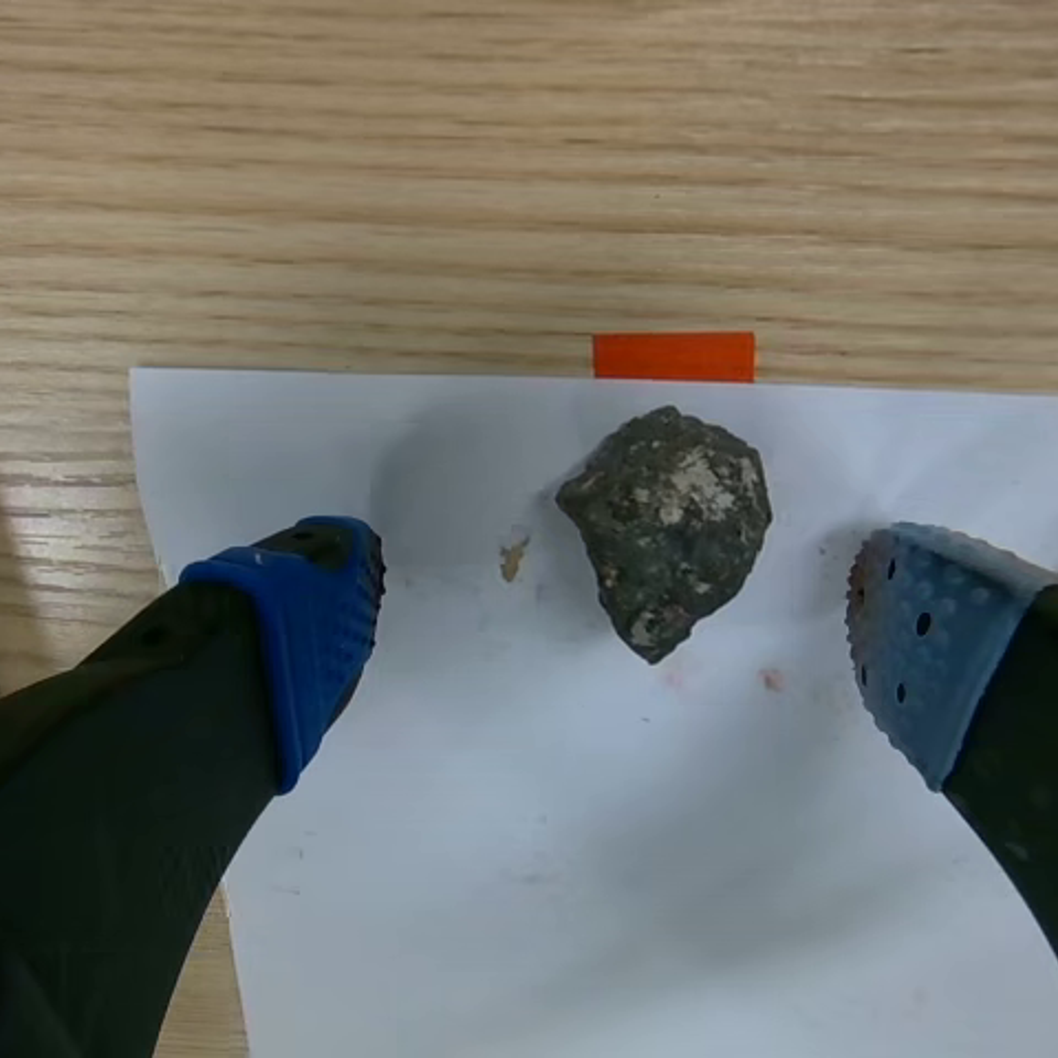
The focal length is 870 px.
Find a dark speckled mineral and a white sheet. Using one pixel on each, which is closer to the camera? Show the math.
Dark speckled mineral: at (666, 505), depth ~ 10.3 cm
White sheet: at (552, 847), depth ~ 14.7 cm
Depths: 10.3 < 14.7
Answer: dark speckled mineral
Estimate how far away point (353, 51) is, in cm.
9.8
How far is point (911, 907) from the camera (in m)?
0.148
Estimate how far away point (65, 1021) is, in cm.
7.0
